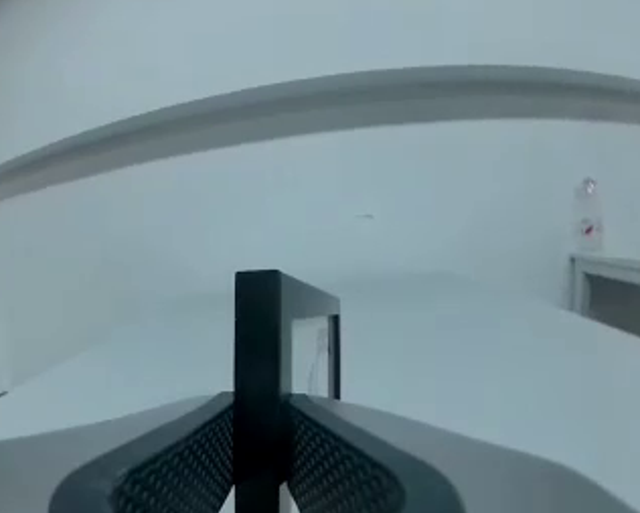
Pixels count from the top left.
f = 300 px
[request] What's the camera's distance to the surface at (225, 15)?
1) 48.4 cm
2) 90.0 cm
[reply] 2) 90.0 cm
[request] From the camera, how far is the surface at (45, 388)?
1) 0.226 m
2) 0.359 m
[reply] 2) 0.359 m
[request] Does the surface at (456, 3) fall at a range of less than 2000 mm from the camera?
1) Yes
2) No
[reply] 1) Yes
